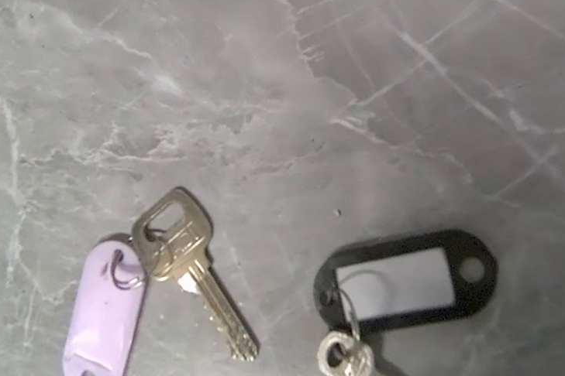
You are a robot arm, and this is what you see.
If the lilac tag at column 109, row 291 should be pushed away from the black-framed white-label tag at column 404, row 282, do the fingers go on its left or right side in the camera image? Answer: right
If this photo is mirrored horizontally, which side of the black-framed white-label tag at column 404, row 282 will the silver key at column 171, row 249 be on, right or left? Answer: right
